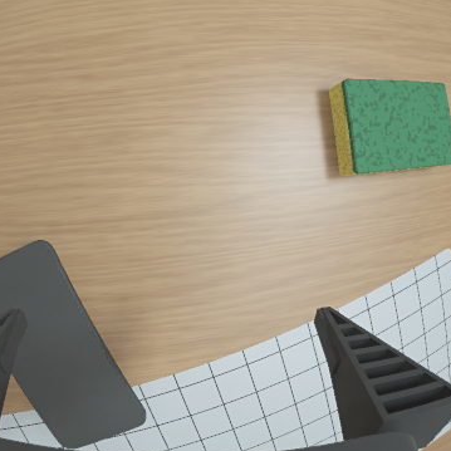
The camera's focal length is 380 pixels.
how far left right up down to get on the phone seen at column 57, row 347 Answer: Go 8.3 cm left and 10.6 cm down.
how far left right up down to get on the sponge seen at column 391, row 126 Answer: Go 15.8 cm right and 2.8 cm up.
how far left right up down to get on the surface at column 393, row 92 Answer: Go 16.3 cm right and 5.1 cm up.
how far left right up down to get on the surface at column 299, row 117 Answer: Go 9.1 cm right and 2.5 cm up.
If we only count the gripper's forward direction, how far is the sponge seen at column 391, row 126 from the fingertips? Answer: I'd say 14.9 cm.
